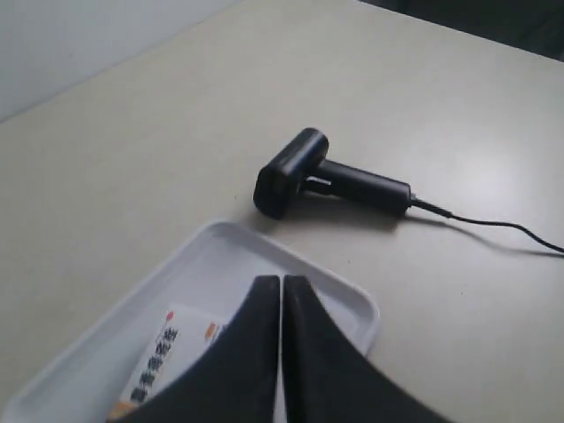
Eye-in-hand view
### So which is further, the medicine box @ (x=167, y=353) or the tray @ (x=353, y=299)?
The tray is the more distant one.

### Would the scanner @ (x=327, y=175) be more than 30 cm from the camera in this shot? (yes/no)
yes

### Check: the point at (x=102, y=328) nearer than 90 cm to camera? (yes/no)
yes

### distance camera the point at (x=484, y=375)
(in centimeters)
Around 35.6 cm.

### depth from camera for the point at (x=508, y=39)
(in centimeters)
Around 109.6 cm.

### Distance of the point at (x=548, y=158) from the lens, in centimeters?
The point at (x=548, y=158) sits about 53.8 cm away.

